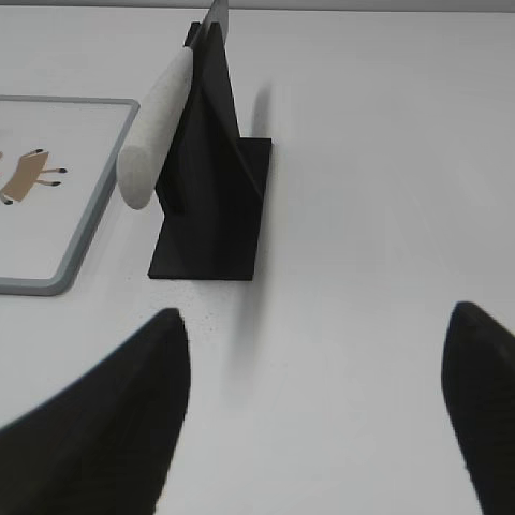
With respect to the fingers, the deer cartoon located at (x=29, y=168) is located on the left.
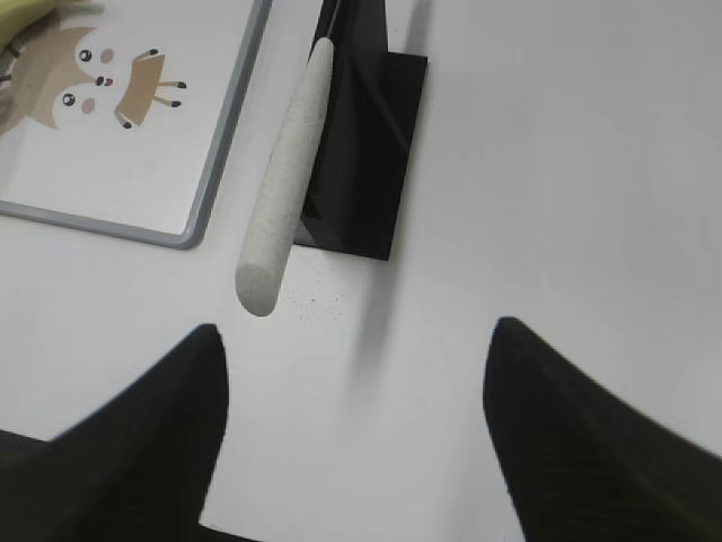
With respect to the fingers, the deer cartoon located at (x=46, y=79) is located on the left.
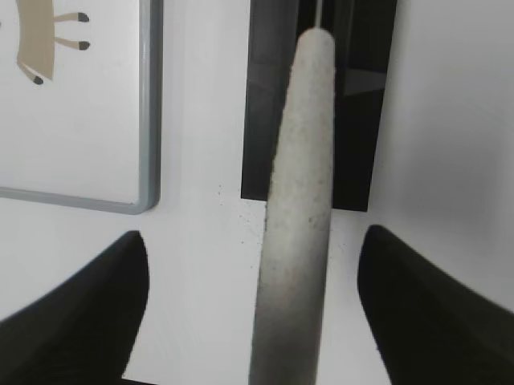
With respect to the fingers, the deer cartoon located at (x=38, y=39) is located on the left.
